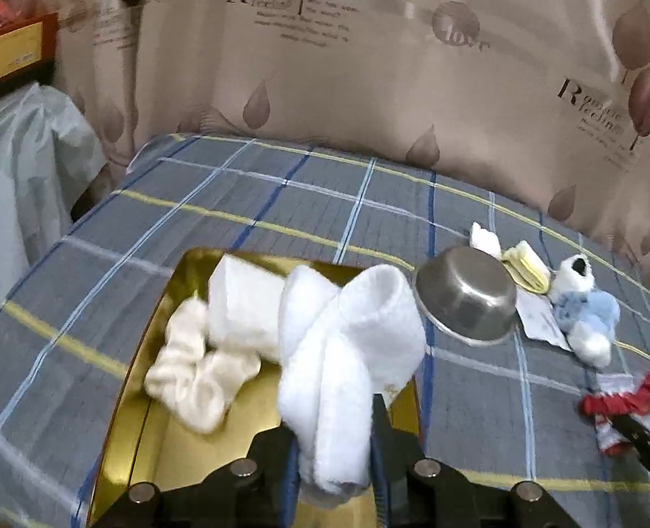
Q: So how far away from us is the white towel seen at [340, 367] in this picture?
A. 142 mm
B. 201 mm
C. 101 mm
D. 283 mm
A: C
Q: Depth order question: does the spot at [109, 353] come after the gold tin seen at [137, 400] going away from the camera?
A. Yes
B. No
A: A
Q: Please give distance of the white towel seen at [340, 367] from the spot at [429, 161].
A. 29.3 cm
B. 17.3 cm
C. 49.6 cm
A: C
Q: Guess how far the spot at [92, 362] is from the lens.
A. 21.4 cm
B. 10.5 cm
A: A
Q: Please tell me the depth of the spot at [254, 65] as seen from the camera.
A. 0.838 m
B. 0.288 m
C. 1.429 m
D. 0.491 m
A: D
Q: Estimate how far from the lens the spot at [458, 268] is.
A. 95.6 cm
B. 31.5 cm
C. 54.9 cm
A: B
